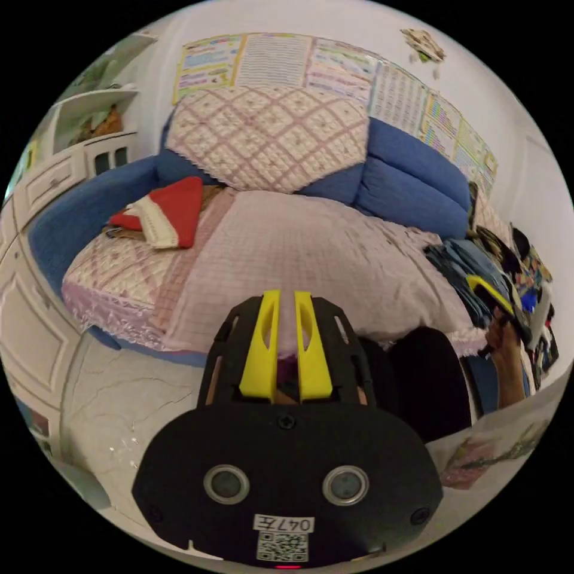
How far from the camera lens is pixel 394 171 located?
2.616 feet

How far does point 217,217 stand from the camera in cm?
59.7

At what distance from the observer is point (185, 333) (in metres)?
0.30

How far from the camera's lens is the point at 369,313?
414mm

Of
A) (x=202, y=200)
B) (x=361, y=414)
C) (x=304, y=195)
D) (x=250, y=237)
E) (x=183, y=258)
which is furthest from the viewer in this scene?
(x=304, y=195)

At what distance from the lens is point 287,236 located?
575mm

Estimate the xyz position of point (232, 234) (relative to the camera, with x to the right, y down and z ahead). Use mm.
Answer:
(-198, -201, 531)

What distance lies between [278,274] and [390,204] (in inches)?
37.88

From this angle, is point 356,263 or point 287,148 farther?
point 287,148

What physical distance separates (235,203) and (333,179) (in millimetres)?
572

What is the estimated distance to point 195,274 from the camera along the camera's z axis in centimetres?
39.4

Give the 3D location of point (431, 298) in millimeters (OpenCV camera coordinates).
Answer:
(531, 20, 501)

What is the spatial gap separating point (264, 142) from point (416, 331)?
1.07m

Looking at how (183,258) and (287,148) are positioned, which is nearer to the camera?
(183,258)

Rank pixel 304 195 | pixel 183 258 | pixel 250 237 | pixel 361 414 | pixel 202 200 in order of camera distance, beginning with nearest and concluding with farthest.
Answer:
pixel 361 414
pixel 183 258
pixel 250 237
pixel 202 200
pixel 304 195

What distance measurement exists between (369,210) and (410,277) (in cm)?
60.5

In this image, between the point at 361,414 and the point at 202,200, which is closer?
the point at 361,414

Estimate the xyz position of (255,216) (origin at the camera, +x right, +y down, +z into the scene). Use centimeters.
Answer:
(-14.3, -31.5, 63.7)

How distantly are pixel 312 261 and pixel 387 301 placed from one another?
25.5 cm

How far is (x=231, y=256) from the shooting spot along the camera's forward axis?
459 mm

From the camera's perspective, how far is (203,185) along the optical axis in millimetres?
759

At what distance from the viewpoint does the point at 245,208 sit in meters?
0.67

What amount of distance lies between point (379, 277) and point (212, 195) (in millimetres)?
849
